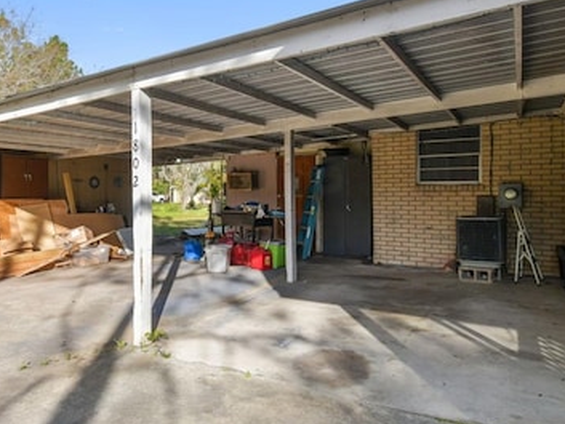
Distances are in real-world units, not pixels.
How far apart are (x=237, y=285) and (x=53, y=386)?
3.67 m

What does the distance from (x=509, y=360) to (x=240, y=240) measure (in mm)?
6786

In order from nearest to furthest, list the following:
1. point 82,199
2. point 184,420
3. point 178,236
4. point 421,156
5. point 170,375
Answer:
point 184,420 → point 170,375 → point 421,156 → point 82,199 → point 178,236

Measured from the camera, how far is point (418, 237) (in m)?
8.23

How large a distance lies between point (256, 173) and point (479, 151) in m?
5.27

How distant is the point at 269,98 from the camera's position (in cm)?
498

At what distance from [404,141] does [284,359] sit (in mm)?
5620

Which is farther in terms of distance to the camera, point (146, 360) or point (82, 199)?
point (82, 199)

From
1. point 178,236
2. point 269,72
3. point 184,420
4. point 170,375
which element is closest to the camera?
point 184,420

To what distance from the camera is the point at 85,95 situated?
4360 mm

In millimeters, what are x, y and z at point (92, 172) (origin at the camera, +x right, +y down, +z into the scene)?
(-5219, -1100, 11461)

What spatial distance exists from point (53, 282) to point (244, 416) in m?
5.45

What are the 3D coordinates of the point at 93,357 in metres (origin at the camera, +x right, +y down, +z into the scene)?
(-1.64, 1.25, 3.68)

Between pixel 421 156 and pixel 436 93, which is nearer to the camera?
pixel 436 93

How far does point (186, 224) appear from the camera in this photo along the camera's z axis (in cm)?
1906

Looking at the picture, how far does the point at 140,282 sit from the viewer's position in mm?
4027

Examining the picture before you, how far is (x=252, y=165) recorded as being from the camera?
1138 cm

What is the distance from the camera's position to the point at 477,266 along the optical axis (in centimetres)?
703

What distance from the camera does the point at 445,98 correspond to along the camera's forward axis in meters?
5.44

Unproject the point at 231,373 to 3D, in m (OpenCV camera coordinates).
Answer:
(-0.41, 1.23, 3.40)

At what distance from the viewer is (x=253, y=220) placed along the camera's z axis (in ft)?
31.2

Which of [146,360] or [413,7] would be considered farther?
[146,360]

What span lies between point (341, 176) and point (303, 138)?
48.4 inches
